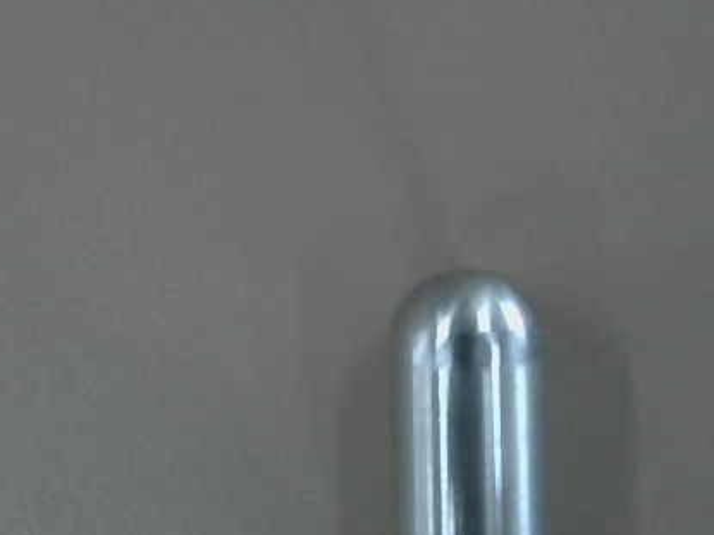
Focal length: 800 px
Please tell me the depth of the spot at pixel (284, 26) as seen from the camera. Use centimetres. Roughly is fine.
14 centimetres.
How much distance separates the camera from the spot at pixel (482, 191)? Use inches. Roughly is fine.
6 inches.
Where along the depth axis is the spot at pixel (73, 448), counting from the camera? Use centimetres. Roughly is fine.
15 centimetres.
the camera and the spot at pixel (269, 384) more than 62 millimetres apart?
Yep.
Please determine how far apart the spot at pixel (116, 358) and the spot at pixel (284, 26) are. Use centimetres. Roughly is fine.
7 centimetres.
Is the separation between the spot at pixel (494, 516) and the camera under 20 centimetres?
Yep.
